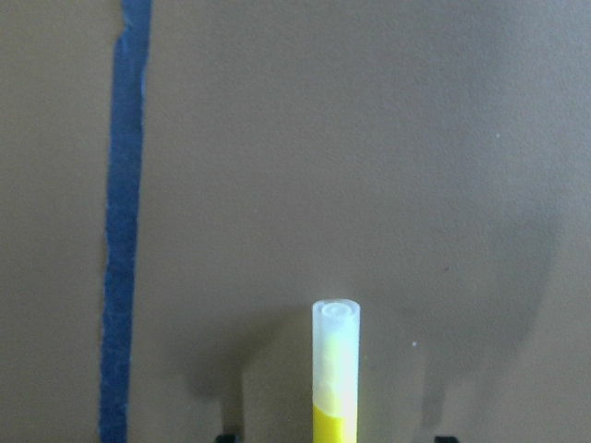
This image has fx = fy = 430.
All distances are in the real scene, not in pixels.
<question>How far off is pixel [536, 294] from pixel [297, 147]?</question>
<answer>4.0 inches.</answer>
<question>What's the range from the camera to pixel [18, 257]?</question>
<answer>5.4 inches.</answer>
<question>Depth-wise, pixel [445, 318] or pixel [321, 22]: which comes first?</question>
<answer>Pixel [321, 22].</answer>
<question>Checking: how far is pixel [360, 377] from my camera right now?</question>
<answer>6.1 inches.</answer>
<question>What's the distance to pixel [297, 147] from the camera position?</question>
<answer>5.3 inches.</answer>
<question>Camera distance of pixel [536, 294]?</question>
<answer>6.0 inches.</answer>
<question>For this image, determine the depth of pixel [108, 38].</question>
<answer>4.9 inches.</answer>
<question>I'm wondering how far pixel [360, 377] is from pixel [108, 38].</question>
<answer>5.5 inches.</answer>
